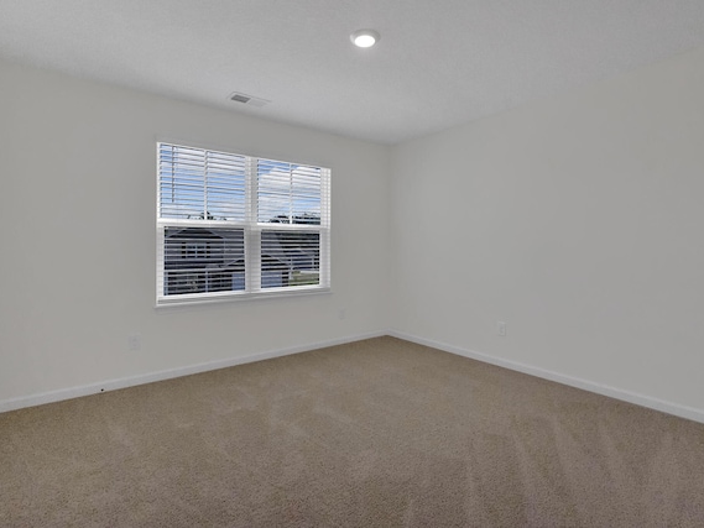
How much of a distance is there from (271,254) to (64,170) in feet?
6.26

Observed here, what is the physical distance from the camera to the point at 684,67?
9.00 feet

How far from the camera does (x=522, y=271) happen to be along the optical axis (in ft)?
12.4

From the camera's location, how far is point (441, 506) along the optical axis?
1820mm

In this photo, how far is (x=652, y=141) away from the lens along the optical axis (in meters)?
2.92

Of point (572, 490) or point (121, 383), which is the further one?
point (121, 383)

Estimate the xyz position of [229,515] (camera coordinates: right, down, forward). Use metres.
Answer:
(-0.54, 1.10, 1.75)

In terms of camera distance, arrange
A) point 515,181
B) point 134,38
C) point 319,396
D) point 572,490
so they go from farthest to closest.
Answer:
point 515,181 → point 319,396 → point 134,38 → point 572,490

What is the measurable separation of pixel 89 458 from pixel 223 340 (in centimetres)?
170

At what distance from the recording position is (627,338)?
10.1ft

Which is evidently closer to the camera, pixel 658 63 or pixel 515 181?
pixel 658 63

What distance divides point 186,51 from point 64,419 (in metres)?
2.62

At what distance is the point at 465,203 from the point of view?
14.1 ft

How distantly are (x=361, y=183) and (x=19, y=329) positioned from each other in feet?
11.7

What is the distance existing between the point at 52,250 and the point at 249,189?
1.72m

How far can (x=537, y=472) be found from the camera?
209cm

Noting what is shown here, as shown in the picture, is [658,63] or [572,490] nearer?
[572,490]

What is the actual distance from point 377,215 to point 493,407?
9.27 ft

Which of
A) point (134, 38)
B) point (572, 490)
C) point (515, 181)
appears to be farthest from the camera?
point (515, 181)

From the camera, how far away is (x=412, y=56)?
108 inches

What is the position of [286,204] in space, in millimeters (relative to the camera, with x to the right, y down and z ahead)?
(-714, -647, 4340)

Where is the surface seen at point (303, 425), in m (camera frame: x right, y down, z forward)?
(-0.32, 1.07, 2.64)

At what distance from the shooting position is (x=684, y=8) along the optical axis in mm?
2221
